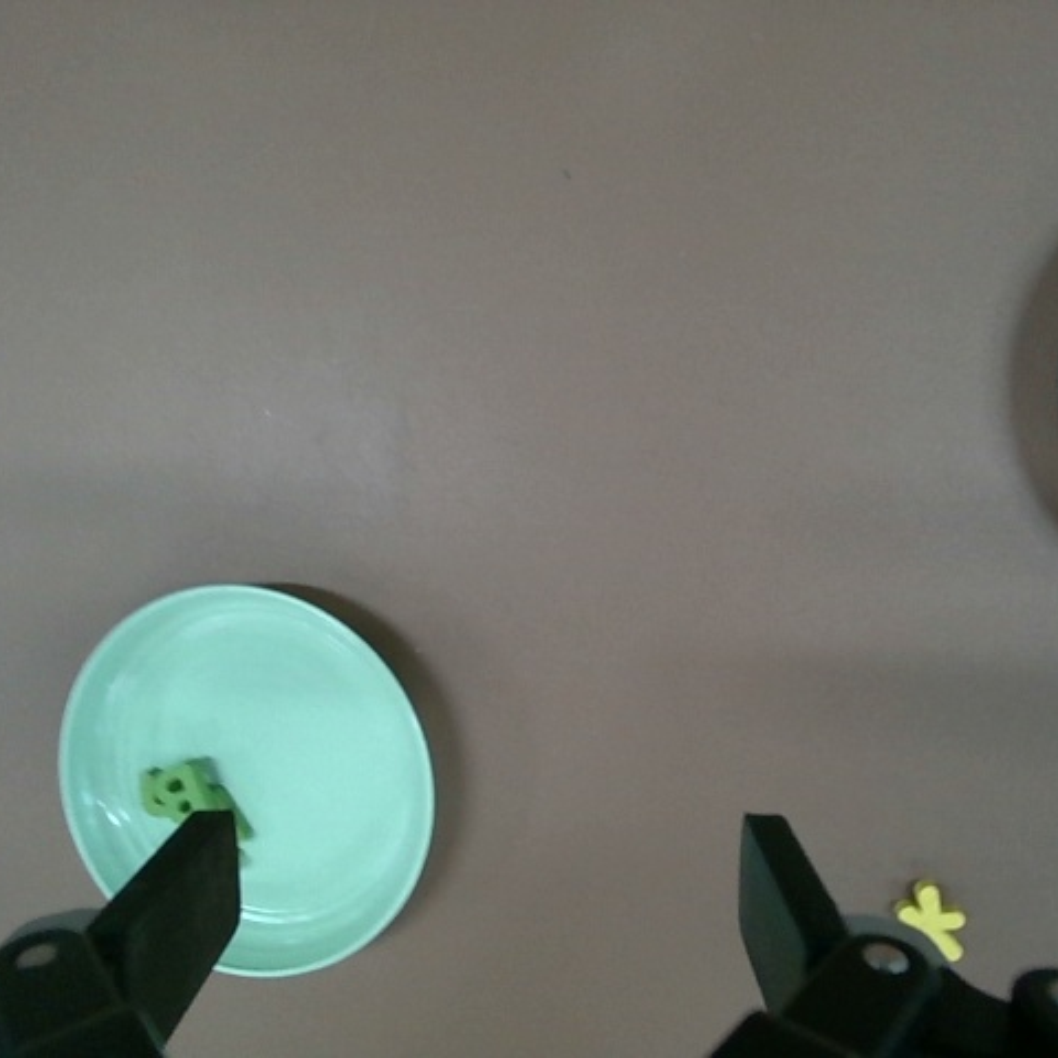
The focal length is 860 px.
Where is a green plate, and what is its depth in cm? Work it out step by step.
Pixel: (239, 677)
Edges: (84, 665), (414, 885)
Size in the image = √((414 - 84)² + (885 - 665)²) = 397 px
Real size ≈ 20.0 cm
Distance from the camera = focal length × real size / size in the image = 860 × 20.0 / 397 = 43.3 cm
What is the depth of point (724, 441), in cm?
39.9
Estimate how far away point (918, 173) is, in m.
0.378
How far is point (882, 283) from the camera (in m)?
0.383
